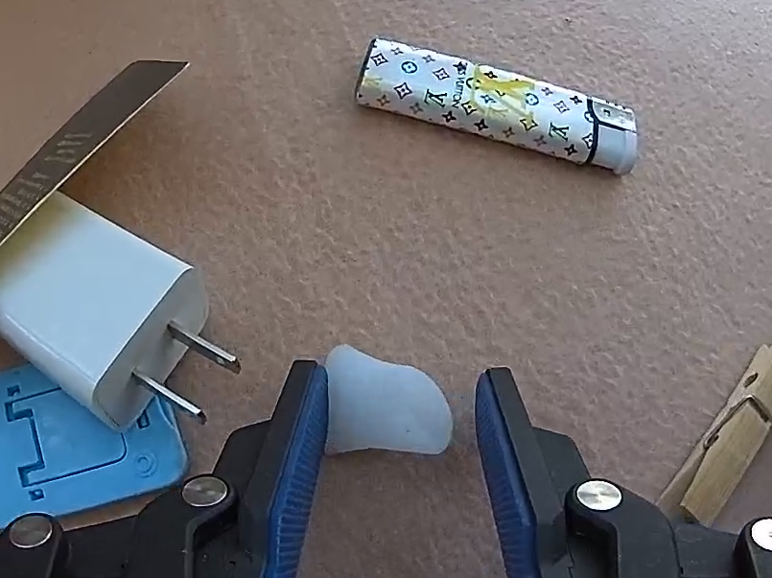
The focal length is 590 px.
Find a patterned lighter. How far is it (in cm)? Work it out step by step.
Pixel: (486, 101)
Edge pixels: (361, 67), (637, 142)
Size in pixels = √((637 − 361)² + (142 − 67)²) = 286 px
Real size ≈ 8.0 cm
Distance = focal length × real size / size in pixels = 590 × 8.0 / 286 = 16.5 cm
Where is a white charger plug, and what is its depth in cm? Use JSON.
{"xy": [103, 309], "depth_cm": 10.1}
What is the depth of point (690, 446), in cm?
13.0
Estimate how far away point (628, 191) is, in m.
0.162
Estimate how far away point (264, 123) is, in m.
0.156
